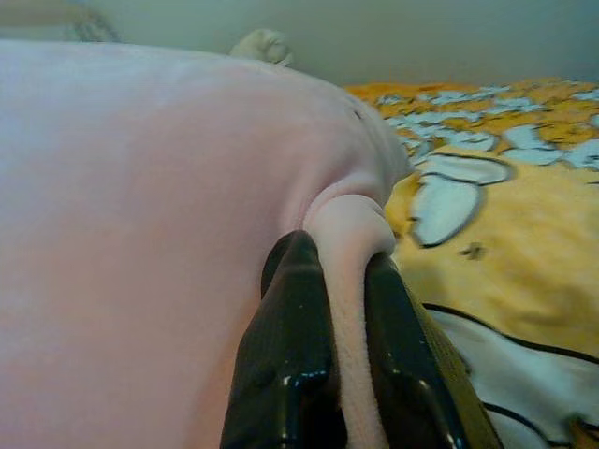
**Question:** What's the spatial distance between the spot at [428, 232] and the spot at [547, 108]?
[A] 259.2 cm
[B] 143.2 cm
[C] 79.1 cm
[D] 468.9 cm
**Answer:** C

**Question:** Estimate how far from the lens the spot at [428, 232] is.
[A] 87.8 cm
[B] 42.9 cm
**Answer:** B

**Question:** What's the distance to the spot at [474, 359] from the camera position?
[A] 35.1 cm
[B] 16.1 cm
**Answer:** A

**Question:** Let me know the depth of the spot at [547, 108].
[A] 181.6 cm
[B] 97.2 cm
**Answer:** B

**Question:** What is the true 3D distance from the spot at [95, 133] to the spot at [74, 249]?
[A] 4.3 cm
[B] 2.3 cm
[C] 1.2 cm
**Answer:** A

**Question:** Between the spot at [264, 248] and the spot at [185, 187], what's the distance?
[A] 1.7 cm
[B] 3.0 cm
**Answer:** B

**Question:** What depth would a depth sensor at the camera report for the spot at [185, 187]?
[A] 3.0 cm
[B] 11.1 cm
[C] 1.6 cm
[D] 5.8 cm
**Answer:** B

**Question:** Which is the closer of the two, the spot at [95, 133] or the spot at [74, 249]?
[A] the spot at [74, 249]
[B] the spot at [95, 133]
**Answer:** A

